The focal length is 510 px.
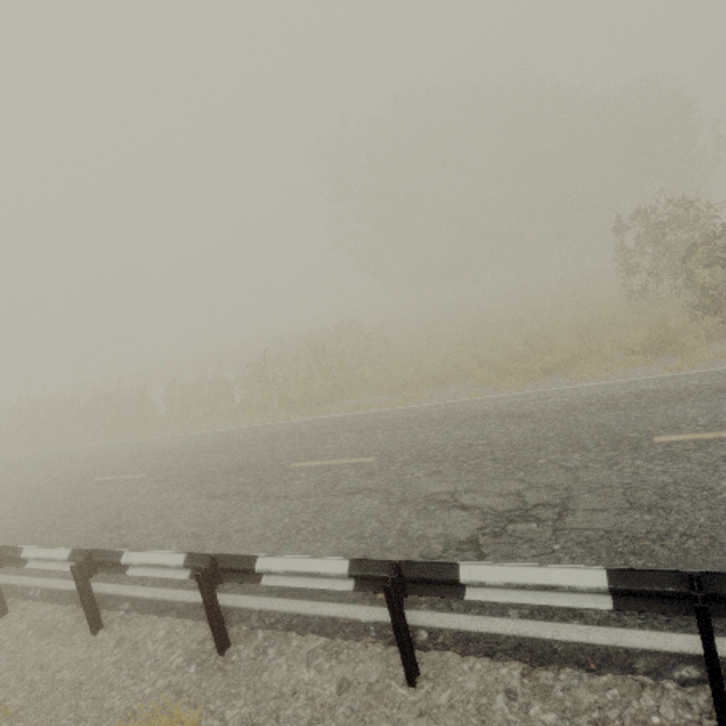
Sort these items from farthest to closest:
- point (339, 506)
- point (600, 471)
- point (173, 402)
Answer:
point (173, 402), point (339, 506), point (600, 471)

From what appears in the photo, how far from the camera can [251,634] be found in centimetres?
525

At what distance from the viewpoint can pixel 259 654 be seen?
4.94 metres

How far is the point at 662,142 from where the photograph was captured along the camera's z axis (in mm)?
33723

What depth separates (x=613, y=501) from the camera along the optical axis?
5774 mm

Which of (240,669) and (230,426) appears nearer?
(240,669)

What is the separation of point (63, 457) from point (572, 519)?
16258mm

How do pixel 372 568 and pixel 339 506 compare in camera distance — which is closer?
pixel 372 568

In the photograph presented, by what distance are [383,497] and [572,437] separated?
9.54 feet

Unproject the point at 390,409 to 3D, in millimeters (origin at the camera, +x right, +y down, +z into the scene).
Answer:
(613, 1100, 12499)

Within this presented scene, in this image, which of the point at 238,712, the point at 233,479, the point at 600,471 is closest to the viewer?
the point at 238,712

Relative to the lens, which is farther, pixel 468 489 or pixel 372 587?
pixel 468 489

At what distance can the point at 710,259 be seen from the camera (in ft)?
42.3

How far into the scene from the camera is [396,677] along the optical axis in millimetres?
4310

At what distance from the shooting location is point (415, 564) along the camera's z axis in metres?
4.30

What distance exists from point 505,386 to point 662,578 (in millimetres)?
9030

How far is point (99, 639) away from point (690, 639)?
229 inches

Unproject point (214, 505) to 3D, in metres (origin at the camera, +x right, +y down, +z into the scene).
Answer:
(-2.51, 2.37, 8.52)
